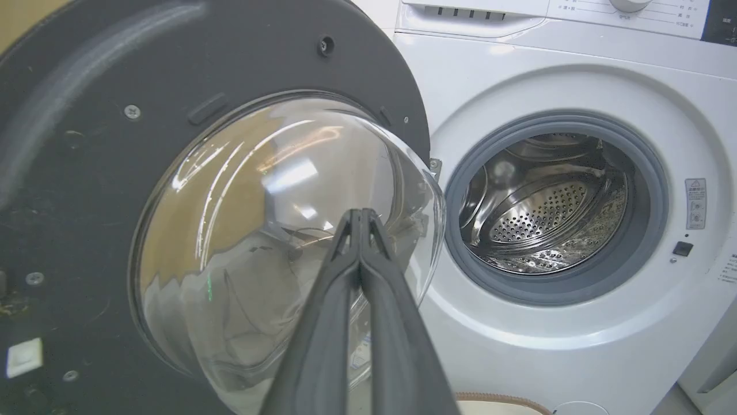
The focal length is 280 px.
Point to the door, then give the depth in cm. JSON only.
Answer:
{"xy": [75, 172], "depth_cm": 14.6}

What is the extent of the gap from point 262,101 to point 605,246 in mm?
594

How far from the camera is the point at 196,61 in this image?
0.173 metres

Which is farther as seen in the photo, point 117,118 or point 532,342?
point 532,342

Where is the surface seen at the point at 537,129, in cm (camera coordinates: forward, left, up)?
(41.9, -26.1, 10.7)

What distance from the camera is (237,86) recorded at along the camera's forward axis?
19.5 centimetres

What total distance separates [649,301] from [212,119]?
680mm

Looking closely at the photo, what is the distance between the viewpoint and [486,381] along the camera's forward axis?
22.31 inches

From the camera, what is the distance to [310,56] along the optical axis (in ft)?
0.732

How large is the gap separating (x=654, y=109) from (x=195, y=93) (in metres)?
0.552

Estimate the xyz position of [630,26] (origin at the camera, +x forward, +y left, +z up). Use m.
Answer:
(0.344, -0.349, 0.229)

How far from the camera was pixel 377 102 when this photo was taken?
28.8 centimetres

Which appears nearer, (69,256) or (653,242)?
(69,256)

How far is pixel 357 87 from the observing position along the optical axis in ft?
0.869

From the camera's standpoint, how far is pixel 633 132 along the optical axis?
39.0 centimetres

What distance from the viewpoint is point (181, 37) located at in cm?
16.3

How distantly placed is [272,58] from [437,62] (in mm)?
299
